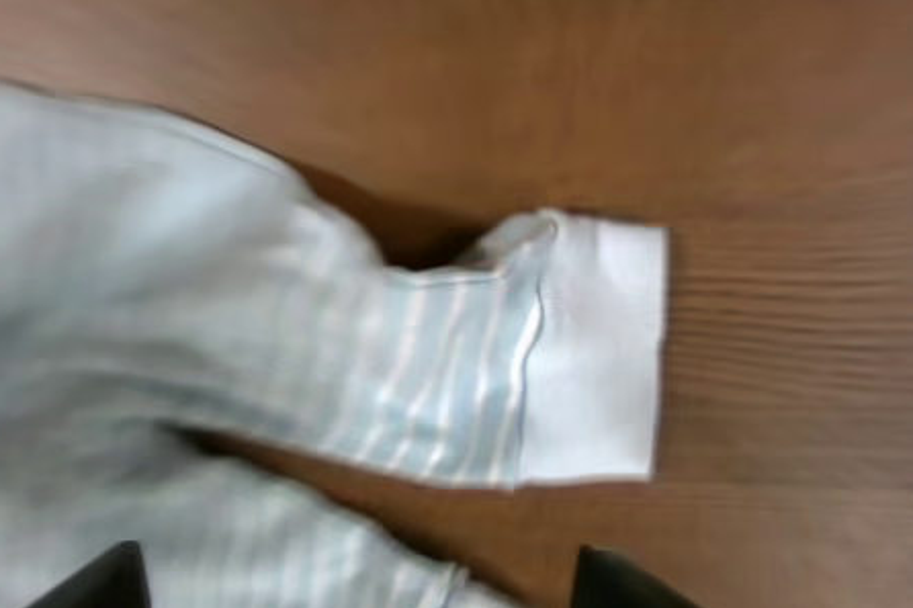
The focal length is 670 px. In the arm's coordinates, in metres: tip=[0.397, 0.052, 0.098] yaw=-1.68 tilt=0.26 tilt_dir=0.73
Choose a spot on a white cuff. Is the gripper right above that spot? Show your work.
White cuff: at (594, 355)
Going straight down, the gripper lands at: (445, 370)
Gap right in the image ≈ 0.039 m
Gap up in the image ≈ 0.007 m
Image right, in the arm's axes = (cos(yaw), sin(yaw)) = (cos(-1.68), sin(-1.68)) = (-0.109, -0.994)
Image up, in the arm's axes = (-sin(yaw), cos(yaw)) = (0.994, -0.109)
Move = gap right × image right + gap up × image up = 0.039 × (-0.109, -0.994) + 0.007 × (0.994, -0.109) = (0.003, -0.040) m
Goal = tip + move = (0.397, 0.052) + (0.003, -0.040) = (0.400, 0.012) m
Length of the move = √(0.003² + (-0.040)²) = 0.040 m
Lined up (within 0.02 m)? 0.040 ≥ 0.02, so no
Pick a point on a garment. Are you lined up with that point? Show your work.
Garment: at (76, 283)
Going straight down, the gripper lands at: (445, 370)
Gap right in the image ≈ -0.118 m
Gap up in the image ≈ 0.019 m
Image right, in the arm's axes = (cos(yaw), sin(yaw)) = (cos(-1.68), sin(-1.68)) = (-0.109, -0.994)
Image up, in the arm's axes = (-sin(yaw), cos(yaw)) = (0.994, -0.109)
Move = gap right × image right + gap up × image up = -0.118 × (-0.109, -0.994) + 0.019 × (0.994, -0.109) = (0.032, 0.115) m
Goal = tip + move = (0.397, 0.052) + (0.032, 0.115) = (0.429, 0.167) m
Length of the move = √(0.032² + 0.115²) = 0.119 m
Lined up (within 0.02 m)? 0.119 ≥ 0.02, so no
